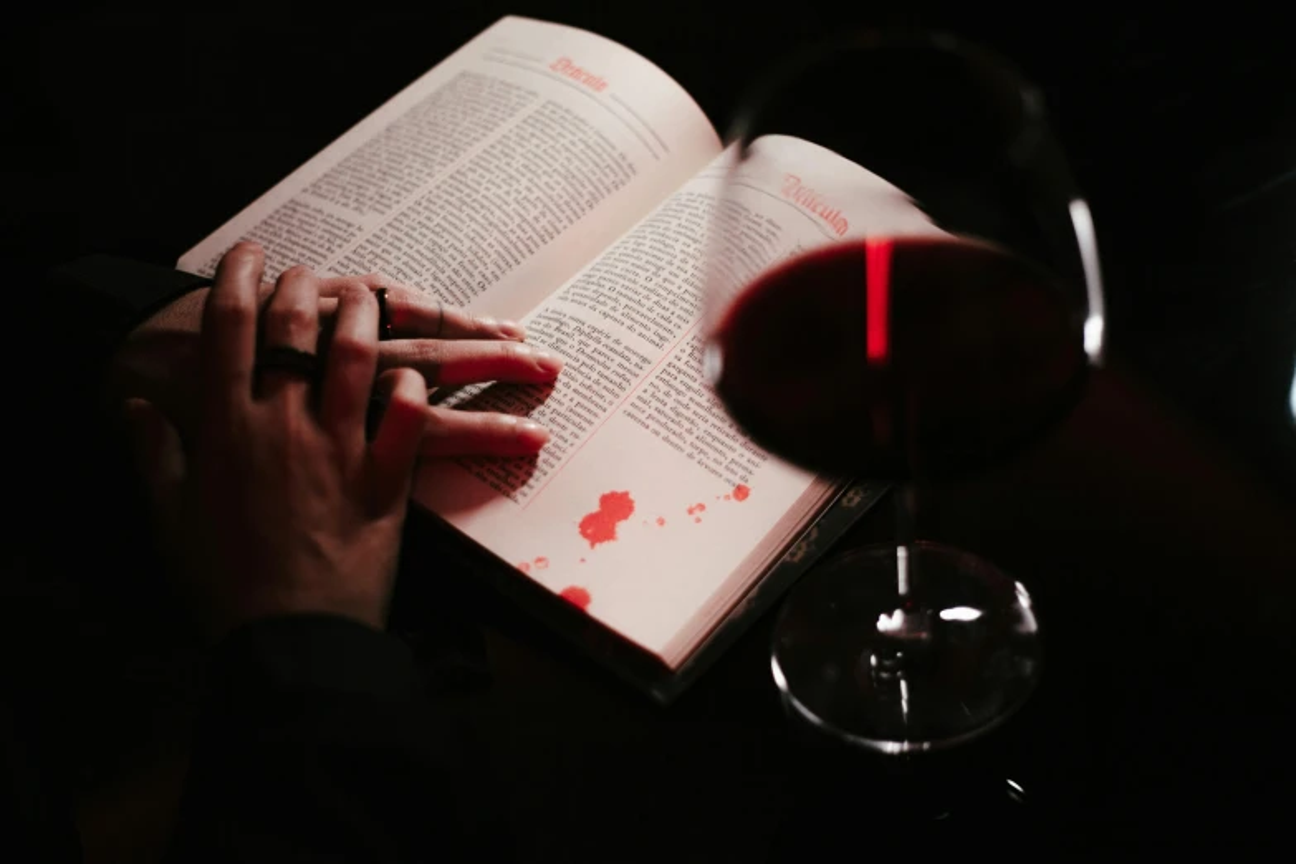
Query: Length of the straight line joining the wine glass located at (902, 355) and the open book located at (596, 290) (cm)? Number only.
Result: 20.2
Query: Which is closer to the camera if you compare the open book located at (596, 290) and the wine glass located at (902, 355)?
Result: wine glass
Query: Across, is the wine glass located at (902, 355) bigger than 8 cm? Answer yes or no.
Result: yes
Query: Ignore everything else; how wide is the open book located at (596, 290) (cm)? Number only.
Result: 25.1
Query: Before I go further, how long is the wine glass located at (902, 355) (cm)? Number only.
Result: 21.5
